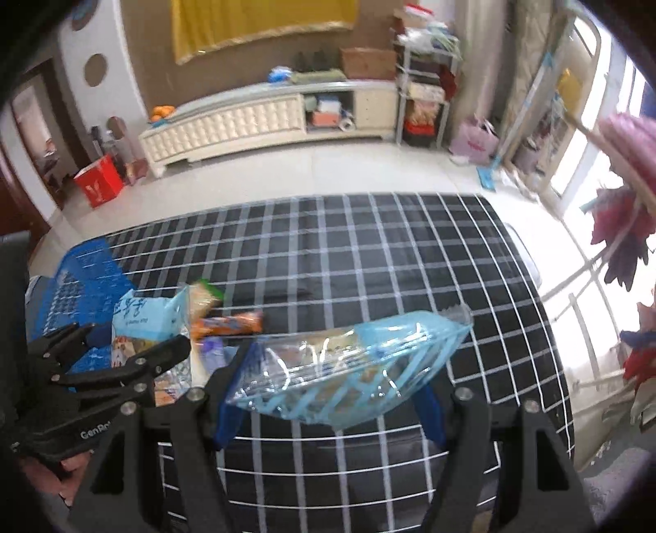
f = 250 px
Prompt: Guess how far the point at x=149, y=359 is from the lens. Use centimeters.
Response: 11.2

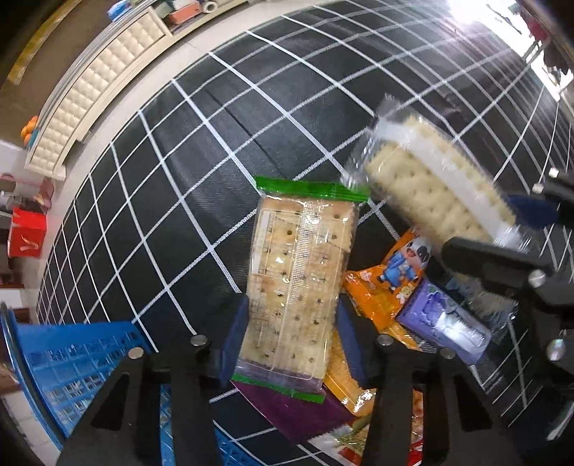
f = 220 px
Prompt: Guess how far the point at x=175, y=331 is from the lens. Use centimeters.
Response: 14.3

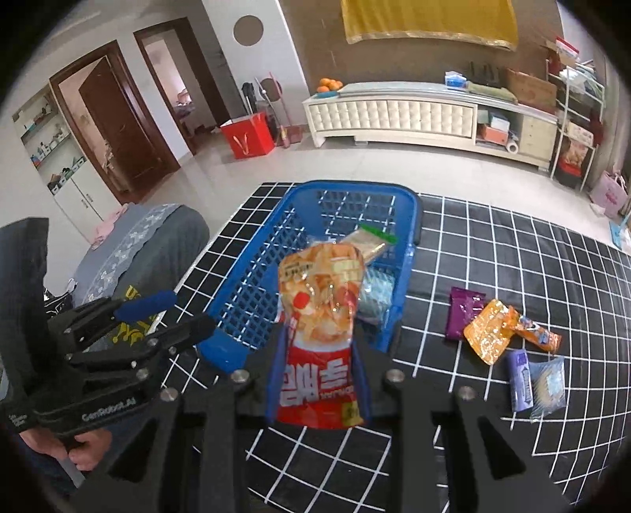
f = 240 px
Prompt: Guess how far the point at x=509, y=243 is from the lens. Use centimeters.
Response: 32.6

